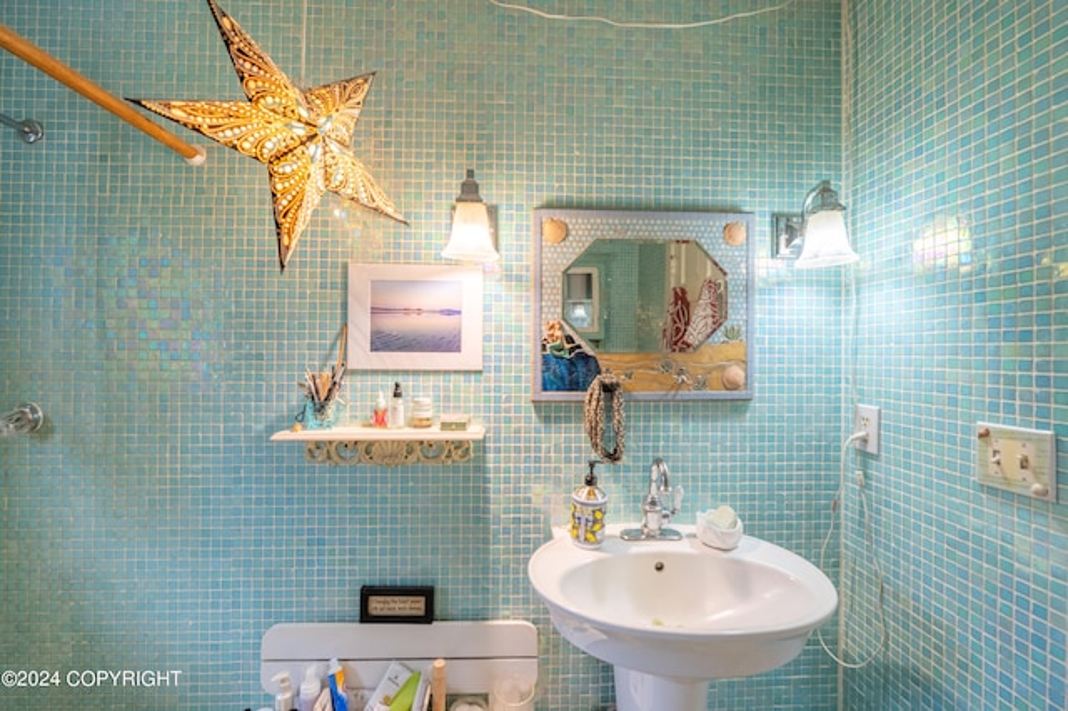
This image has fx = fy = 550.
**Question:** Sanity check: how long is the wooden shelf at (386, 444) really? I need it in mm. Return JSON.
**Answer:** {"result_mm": 518}

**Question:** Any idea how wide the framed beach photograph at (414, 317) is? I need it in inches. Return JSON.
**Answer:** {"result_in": 12.9}

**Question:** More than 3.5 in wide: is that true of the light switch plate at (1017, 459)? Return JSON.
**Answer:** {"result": true}

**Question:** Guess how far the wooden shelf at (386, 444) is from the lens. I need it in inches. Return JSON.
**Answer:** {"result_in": 52.0}

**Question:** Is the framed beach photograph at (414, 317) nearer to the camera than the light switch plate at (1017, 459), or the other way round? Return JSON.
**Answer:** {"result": "light switch plate"}

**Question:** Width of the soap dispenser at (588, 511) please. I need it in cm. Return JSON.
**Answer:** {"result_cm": 7.3}

